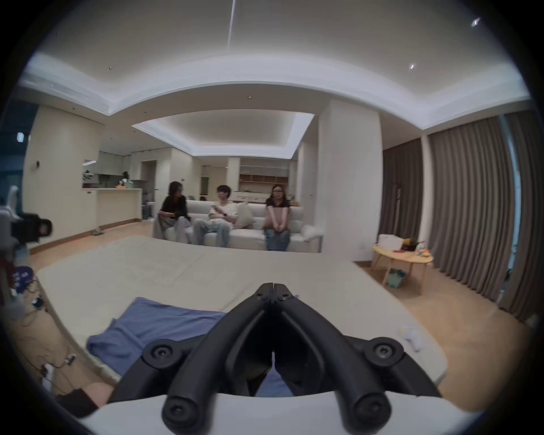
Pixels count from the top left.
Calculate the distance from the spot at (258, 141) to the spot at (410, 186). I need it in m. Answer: approx. 4.44 metres
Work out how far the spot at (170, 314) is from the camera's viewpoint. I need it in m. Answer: approx. 0.43 metres
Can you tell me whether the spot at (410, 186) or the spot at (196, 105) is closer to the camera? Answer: the spot at (196, 105)
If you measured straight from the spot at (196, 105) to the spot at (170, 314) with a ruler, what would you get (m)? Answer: approx. 2.85 metres
